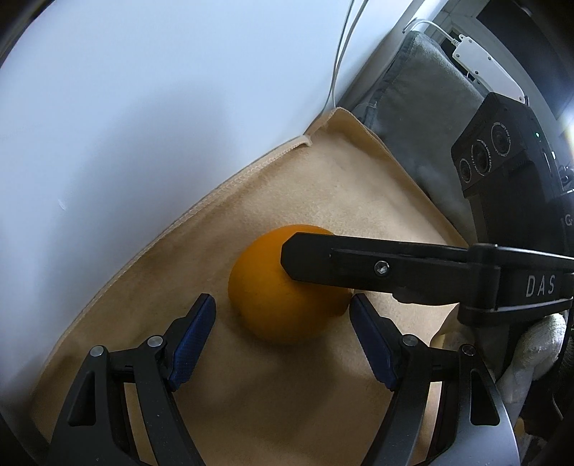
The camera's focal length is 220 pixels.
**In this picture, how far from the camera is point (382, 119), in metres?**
Looks like 0.237 metres.

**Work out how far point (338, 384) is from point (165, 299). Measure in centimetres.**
About 12.4 centimetres apart.

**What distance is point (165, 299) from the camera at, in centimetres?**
That's 10.9 centimetres.

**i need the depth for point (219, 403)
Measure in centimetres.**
9.3 centimetres from the camera.

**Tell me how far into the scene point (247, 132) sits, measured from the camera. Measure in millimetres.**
Roughly 126 millimetres from the viewpoint.

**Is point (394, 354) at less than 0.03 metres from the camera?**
Nope

